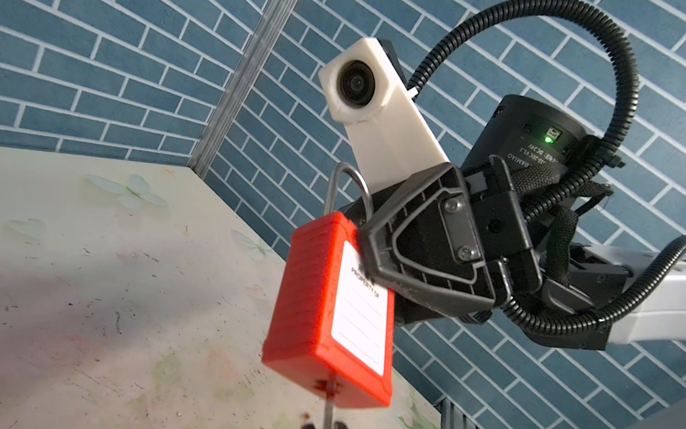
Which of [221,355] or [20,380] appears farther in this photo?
[221,355]

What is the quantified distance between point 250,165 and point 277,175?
0.073 metres

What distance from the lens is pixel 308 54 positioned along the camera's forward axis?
73.4 cm

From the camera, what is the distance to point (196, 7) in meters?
0.582

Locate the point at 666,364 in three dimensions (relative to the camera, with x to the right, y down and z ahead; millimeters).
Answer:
(517, 226, 566)

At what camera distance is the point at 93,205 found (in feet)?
1.473

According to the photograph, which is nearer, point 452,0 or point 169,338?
point 169,338

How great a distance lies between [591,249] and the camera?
285 mm

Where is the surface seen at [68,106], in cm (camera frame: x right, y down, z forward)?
(-41.7, -15.1, 49.6)

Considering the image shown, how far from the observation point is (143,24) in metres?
0.523

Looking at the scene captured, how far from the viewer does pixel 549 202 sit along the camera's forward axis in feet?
0.752

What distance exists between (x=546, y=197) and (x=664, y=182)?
513mm

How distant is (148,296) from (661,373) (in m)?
0.785

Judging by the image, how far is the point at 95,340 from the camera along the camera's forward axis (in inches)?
11.89

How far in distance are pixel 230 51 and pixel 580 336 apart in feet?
2.369

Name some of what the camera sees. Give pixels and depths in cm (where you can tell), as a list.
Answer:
- red padlock (331, 309): 8.6 cm
- key (326, 427)

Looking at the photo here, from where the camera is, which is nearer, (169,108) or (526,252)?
(526,252)

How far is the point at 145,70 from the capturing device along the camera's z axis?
567 millimetres
